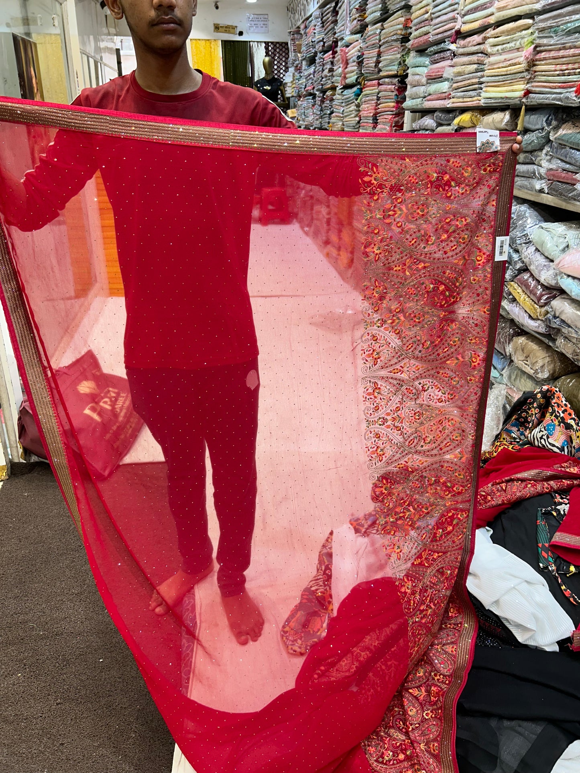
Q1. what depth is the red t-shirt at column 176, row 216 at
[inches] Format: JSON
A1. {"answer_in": 68.5}

